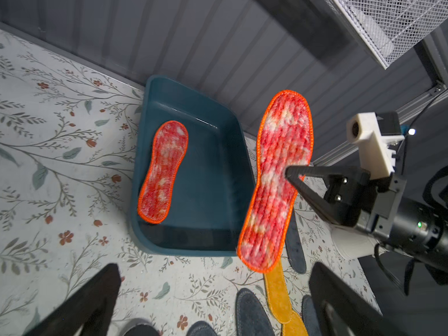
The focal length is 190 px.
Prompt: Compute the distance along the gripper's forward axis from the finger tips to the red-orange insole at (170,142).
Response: 32.9 cm.

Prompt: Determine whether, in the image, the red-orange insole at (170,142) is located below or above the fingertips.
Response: Above.

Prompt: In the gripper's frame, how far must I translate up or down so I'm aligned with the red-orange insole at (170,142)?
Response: Down: 6.3 cm.

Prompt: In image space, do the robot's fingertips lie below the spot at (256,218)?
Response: Yes.

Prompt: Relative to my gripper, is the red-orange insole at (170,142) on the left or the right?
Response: Left.

